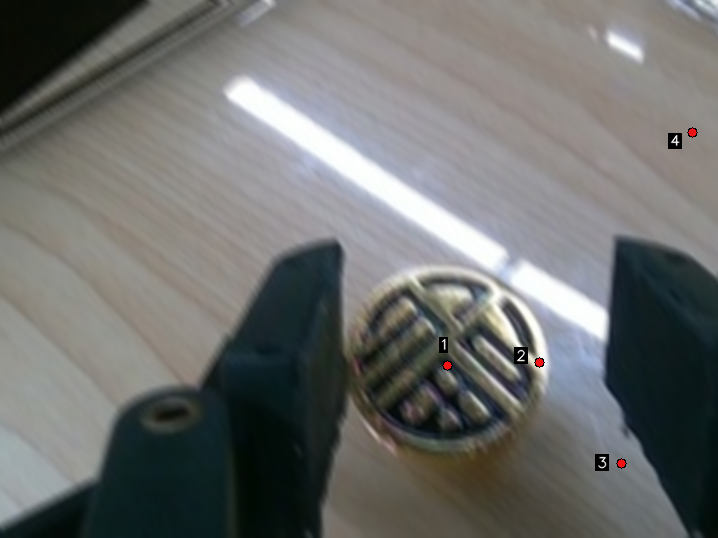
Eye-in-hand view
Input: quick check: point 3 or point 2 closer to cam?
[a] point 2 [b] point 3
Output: a
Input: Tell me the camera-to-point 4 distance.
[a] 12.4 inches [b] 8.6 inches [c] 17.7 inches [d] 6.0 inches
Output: d
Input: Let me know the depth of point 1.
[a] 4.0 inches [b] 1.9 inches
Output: a
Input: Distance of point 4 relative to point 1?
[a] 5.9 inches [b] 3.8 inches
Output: b
